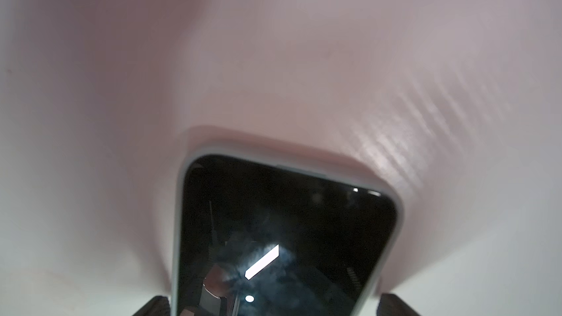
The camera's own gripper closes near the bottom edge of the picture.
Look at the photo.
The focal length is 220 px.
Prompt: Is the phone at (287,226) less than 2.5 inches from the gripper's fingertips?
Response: yes

